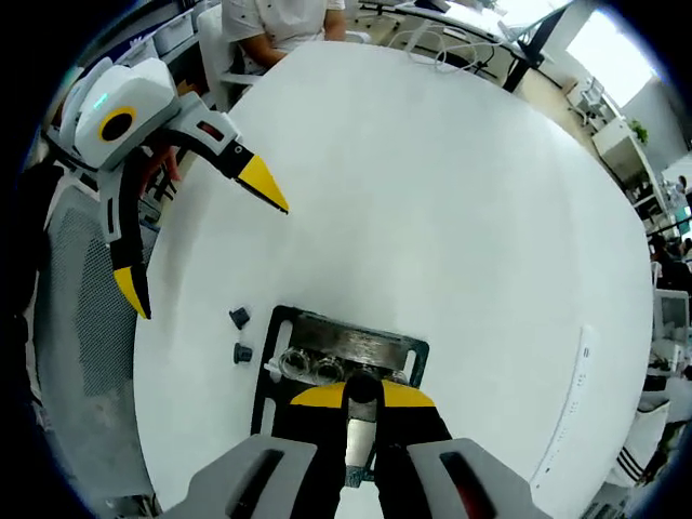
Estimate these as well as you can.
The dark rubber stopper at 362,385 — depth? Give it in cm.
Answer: 11.5 cm
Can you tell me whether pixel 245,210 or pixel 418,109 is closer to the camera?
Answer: pixel 245,210
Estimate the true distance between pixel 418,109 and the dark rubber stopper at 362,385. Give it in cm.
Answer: 32.1 cm
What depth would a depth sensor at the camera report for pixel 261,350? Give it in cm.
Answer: 17.8 cm
